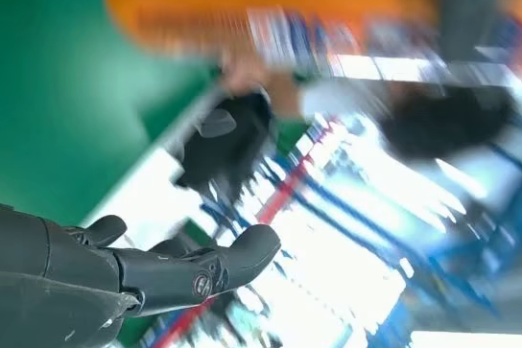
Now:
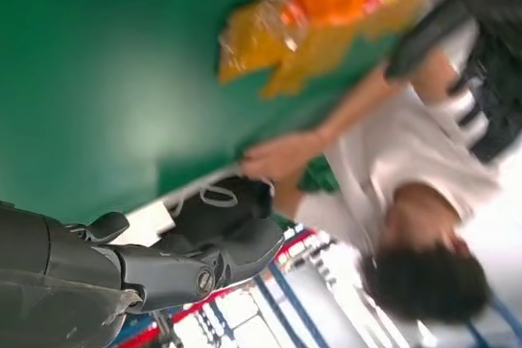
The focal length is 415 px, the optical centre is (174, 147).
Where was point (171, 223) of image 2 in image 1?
[179, 169]
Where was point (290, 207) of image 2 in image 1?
[292, 105]
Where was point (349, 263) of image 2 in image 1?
[377, 150]
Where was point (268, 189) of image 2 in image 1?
[261, 98]
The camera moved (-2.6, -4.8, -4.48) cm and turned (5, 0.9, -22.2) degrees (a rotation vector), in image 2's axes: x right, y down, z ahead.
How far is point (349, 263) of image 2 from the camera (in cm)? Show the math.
In image 1: (377, 150)
Lens distortion: small
Corrected for the turn = (377, 150) rotated by (-5, -0.9, 22.2) degrees = (348, 261)
Shift in y = 261 - 263 = -2 px, too small to triangulate
Depth by eye ≈ 408.2 cm
